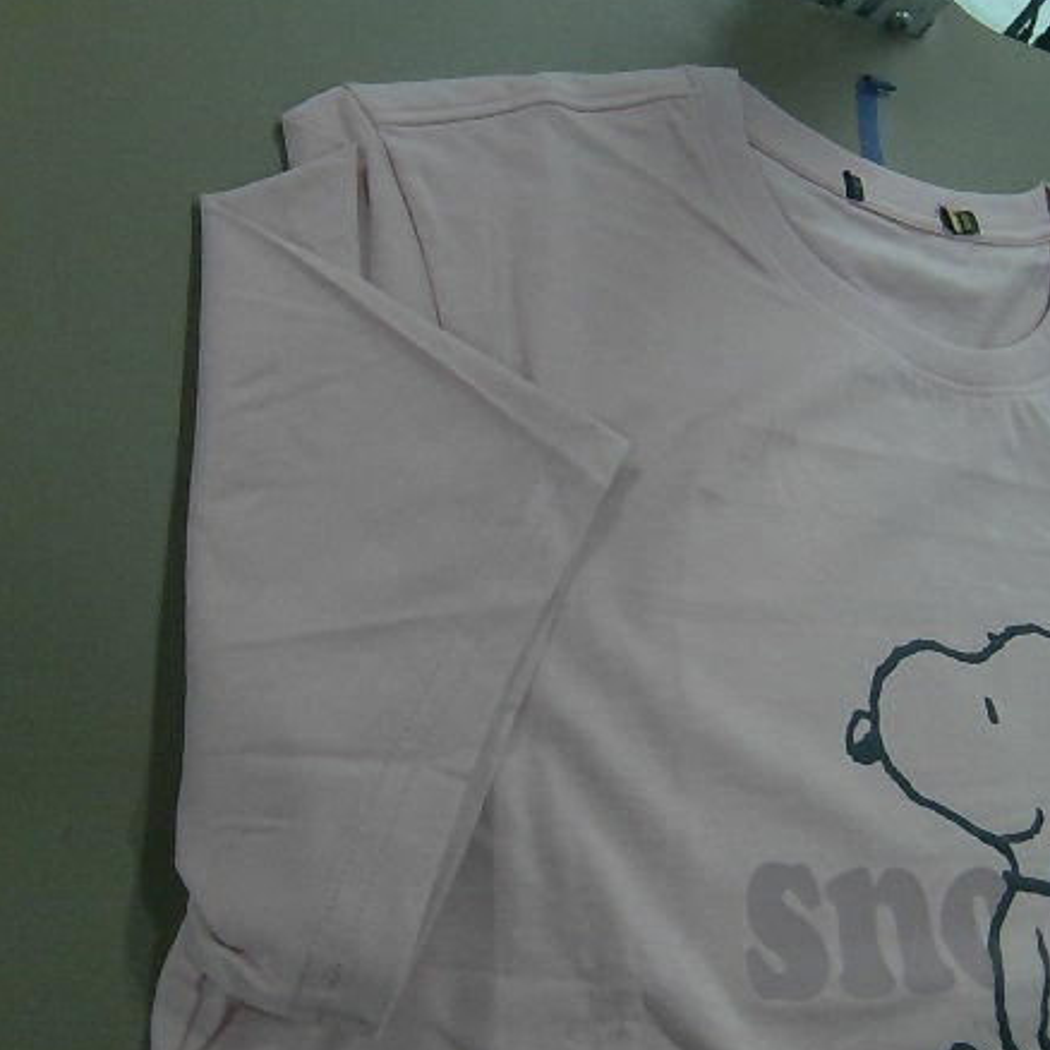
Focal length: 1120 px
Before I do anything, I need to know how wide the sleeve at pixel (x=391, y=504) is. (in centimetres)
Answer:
~9.5 cm
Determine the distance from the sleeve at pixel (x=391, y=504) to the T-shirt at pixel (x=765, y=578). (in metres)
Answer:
~0.116 m
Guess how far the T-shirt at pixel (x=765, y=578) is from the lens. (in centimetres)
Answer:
~33.4 cm
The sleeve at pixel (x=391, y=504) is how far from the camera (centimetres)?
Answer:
~28.9 cm
